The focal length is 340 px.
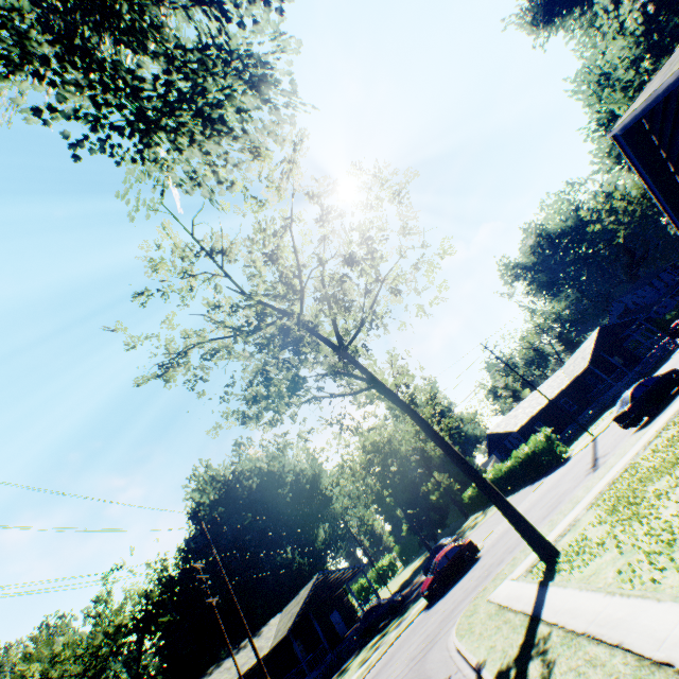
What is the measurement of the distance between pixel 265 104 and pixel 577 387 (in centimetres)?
4620

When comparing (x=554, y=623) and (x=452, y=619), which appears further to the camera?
(x=452, y=619)

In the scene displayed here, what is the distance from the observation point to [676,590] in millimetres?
6449

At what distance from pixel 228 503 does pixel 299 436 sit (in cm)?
4184

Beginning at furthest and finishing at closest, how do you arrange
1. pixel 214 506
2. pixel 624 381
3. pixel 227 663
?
pixel 214 506
pixel 624 381
pixel 227 663

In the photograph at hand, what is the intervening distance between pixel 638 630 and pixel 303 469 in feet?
199

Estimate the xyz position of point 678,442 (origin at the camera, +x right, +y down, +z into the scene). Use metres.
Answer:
(12.74, 3.89, 12.76)

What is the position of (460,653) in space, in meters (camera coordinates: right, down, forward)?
(4.15, 10.72, 11.61)

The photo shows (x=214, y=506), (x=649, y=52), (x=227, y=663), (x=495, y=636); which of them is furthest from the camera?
(x=214, y=506)

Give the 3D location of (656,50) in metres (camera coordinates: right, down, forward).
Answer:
(13.29, -12.13, 14.25)

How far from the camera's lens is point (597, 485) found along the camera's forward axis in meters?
15.6

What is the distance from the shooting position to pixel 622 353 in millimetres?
44844

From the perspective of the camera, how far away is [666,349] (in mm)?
37906

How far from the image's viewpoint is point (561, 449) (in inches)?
1221

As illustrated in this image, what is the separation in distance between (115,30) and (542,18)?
22741 millimetres

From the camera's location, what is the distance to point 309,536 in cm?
5369

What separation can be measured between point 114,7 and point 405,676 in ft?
90.4

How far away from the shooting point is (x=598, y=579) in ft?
29.1

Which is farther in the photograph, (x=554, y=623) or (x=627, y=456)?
(x=627, y=456)

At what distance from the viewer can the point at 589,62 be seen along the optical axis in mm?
15812

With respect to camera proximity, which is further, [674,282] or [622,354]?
[674,282]

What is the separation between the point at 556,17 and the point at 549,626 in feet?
96.7

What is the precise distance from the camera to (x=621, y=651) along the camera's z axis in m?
6.03
